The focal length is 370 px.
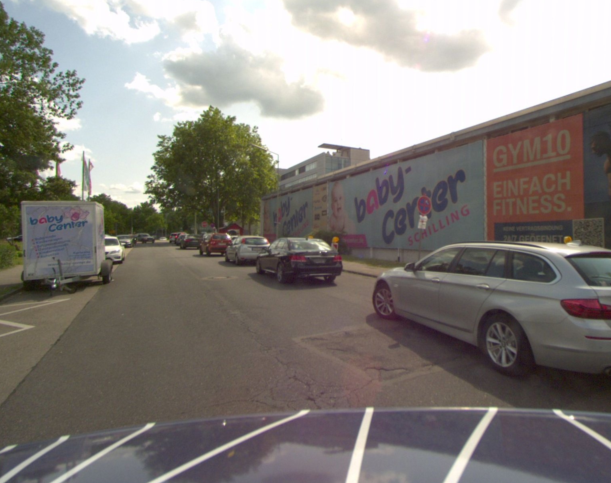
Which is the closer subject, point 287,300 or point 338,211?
point 287,300

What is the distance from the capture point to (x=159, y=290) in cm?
1168

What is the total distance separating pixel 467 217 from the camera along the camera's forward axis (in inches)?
737

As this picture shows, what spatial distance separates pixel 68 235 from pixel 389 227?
19.0 metres

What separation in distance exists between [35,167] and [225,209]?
26.2 meters

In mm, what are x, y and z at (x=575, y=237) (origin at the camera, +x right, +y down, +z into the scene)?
(11050, -152, 13242)

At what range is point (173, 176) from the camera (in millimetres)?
55926

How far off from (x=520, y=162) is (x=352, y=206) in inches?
649

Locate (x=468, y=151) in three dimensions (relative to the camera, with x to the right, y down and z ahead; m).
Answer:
(8.96, -4.92, 18.51)

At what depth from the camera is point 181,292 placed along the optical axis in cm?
1110

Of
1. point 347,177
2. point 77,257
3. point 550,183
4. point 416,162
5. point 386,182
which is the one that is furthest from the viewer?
point 347,177

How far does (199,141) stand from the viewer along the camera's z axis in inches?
2261

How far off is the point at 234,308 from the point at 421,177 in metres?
17.2

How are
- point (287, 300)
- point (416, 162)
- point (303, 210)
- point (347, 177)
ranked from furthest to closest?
point (303, 210) > point (347, 177) > point (416, 162) > point (287, 300)

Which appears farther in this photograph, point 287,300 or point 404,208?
point 404,208

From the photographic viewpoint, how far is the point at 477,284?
15.1 feet

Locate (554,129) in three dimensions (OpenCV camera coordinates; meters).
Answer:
(10.77, -4.82, 13.91)

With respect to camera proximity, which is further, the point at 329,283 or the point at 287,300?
the point at 329,283

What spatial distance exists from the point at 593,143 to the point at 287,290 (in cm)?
1291

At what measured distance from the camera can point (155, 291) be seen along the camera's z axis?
453 inches

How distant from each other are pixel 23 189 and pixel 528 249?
51.7 m

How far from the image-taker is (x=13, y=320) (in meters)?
8.70

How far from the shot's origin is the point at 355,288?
37.4 ft
